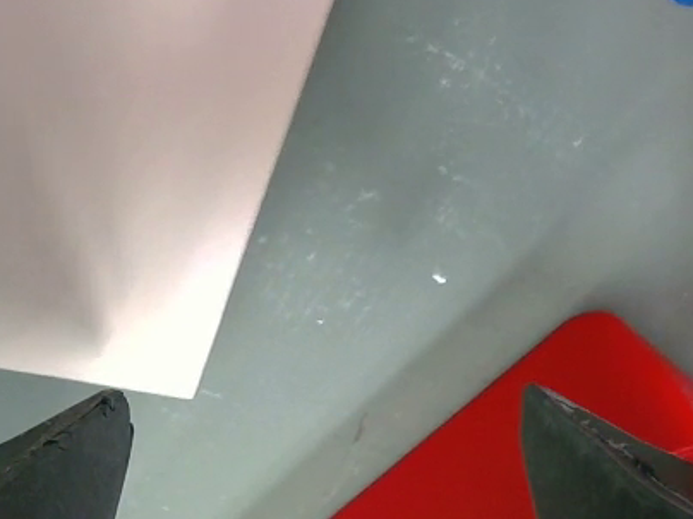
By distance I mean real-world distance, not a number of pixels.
The vector from the point at 409,384 to the point at 573,218 has a length of 6.9 cm.
Looking through the camera, the point at 409,384 is about 20.8 cm away.
The point at 390,509 and the point at 83,190 sit about 13.3 cm from each other.
From the lens, the point at 433,155 is about 16.6 cm away.
Weighing the point at 573,218 against the point at 83,190 for camera distance, the nearer is the point at 83,190.
The distance between the lens and the point at 352,432 is 21.5 cm.
Out of the point at 383,110 and the point at 390,509, closest to the camera is the point at 383,110.
The point at 383,110 lies at a distance from the point at 352,432 of about 10.7 cm.
